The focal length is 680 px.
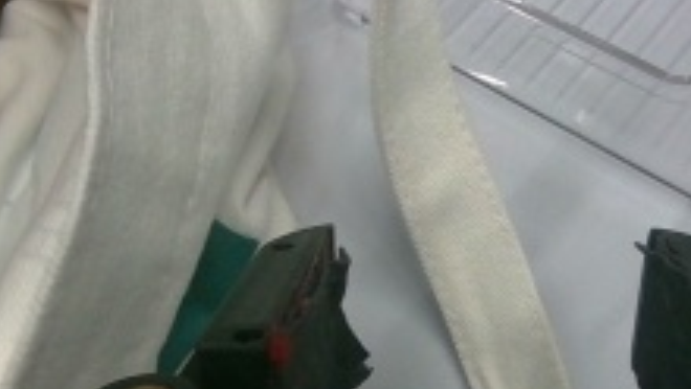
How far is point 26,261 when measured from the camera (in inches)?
5.60

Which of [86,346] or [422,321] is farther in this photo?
[422,321]

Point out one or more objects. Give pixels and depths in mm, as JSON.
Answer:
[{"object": "bag strap", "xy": [453, 199], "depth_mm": 157}]

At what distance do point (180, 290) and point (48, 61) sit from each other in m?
0.139

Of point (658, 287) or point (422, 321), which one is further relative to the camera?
point (422, 321)

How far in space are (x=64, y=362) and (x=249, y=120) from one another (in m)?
0.054

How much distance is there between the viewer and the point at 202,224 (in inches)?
4.55

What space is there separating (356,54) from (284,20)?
7.4 cm

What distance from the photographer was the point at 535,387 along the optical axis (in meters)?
0.146

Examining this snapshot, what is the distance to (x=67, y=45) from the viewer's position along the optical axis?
0.220 meters

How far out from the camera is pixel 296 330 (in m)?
0.081

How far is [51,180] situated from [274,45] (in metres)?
0.091

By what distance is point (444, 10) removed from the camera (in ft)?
0.731

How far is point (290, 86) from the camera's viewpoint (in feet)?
0.625

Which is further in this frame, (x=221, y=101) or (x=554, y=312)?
(x=554, y=312)

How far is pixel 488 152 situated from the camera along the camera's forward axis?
0.191 metres

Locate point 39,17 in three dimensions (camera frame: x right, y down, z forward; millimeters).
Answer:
(-92, -53, 227)

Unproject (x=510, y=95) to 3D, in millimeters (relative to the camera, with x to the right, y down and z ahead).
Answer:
(49, -29, 201)
